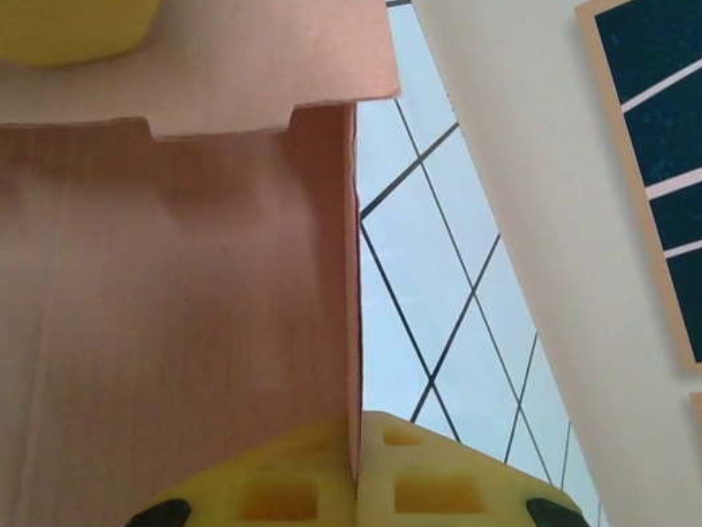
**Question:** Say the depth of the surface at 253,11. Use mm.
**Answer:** 78 millimetres

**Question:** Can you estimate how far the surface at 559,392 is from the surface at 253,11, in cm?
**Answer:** 49.5 centimetres

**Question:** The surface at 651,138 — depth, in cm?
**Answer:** 40.5 centimetres

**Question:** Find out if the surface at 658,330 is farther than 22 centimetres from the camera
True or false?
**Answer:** true

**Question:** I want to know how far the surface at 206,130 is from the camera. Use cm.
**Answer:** 7.3 centimetres

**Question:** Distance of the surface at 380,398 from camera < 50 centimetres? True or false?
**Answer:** true

